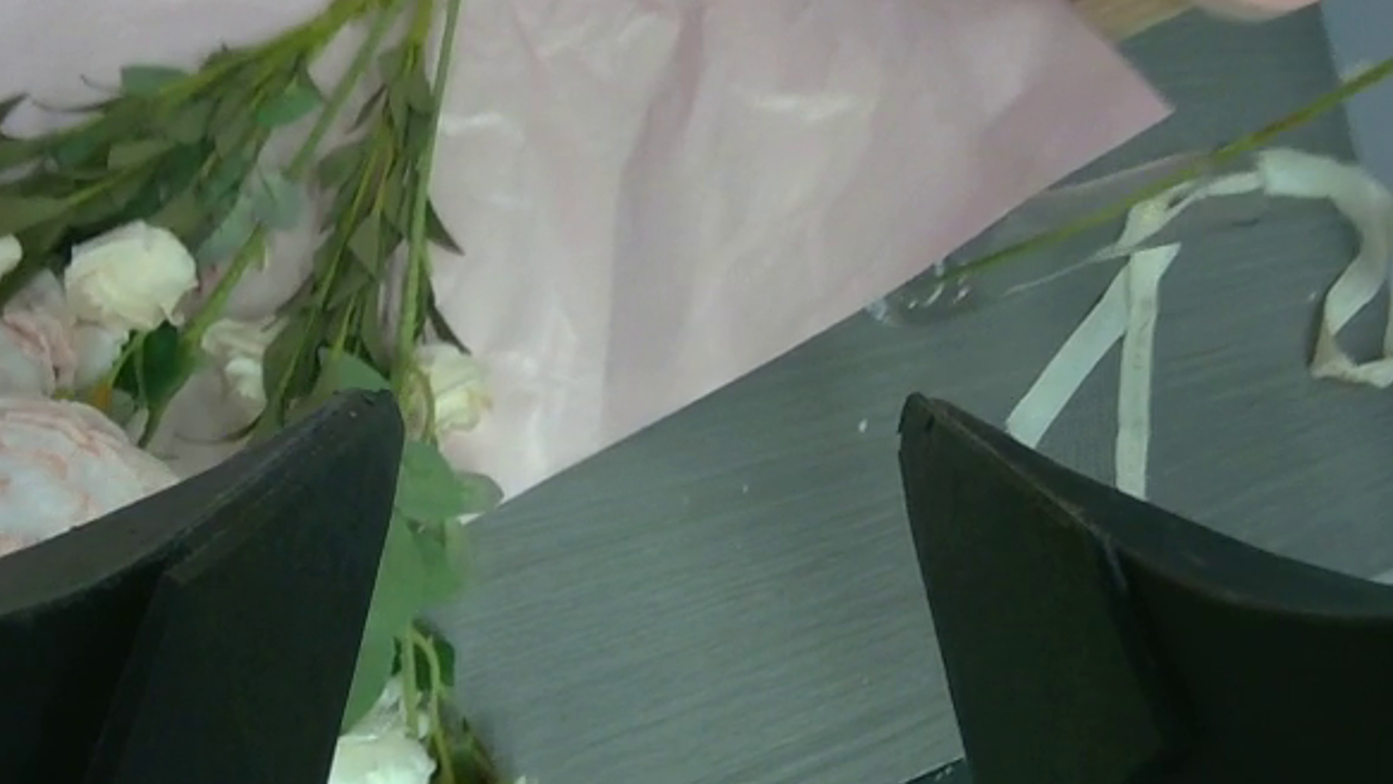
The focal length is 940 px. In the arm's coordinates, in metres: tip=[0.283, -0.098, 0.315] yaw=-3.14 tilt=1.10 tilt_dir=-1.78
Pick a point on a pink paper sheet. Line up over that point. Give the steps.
Pink paper sheet: at (758, 70)
Going straight down, the gripper lands at: (398, 445)
Offset right in the picture ≈ 0.170 m
Offset up in the picture ≈ 0.196 m
Picture right, in the arm's axes = (cos(yaw), sin(yaw)) = (cos(-3.14), sin(-3.14)) = (-1.000, -0.002)
Picture up, in the arm's axes = (-sin(yaw), cos(yaw)) = (0.002, -1.000)
Move = offset right · picture right + offset up · picture up = 0.170 · (-1.000, -0.002) + 0.196 · (0.002, -1.000) = (-0.170, -0.196) m
Goal = tip + move = (0.283, -0.098) + (-0.170, -0.196) = (0.113, -0.294) m
Length of the move = √((-0.170)² + (-0.196)²) = 0.259 m
Lined up to begin with (within 0.02 m)? 0.259 ≥ 0.02, so no
